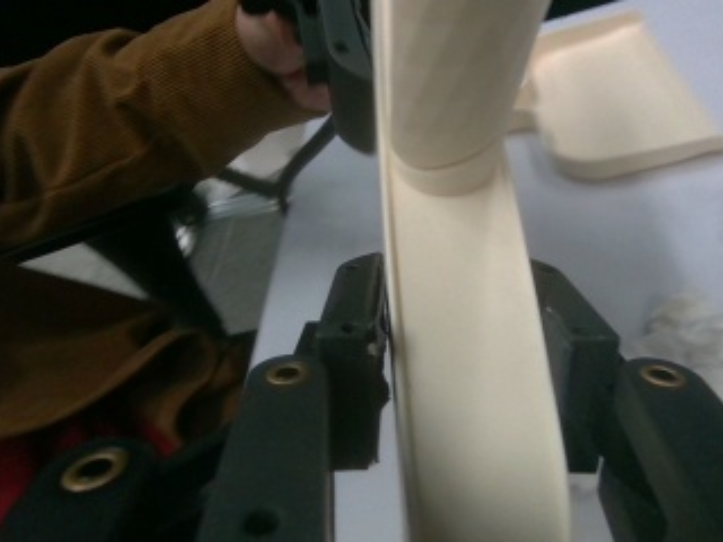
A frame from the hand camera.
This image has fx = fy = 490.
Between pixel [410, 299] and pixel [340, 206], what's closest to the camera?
pixel [410, 299]
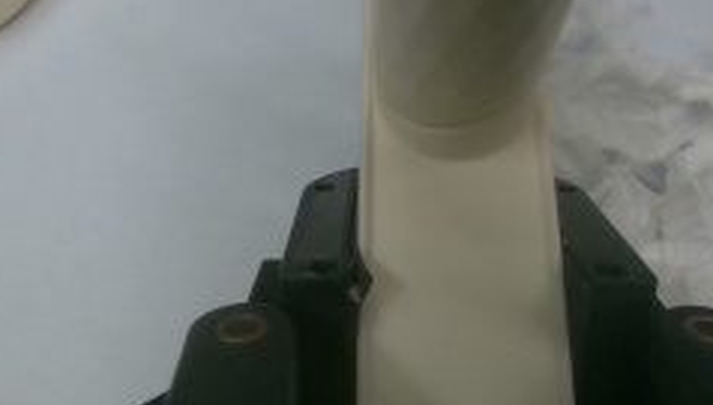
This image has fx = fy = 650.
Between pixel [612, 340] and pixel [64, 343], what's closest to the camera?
pixel [612, 340]
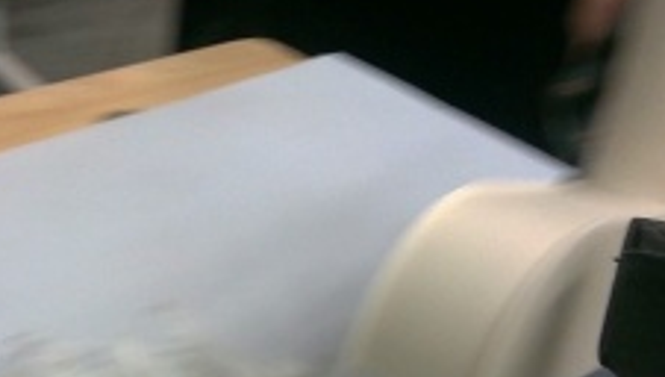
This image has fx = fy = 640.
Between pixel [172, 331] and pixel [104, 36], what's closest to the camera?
pixel [172, 331]
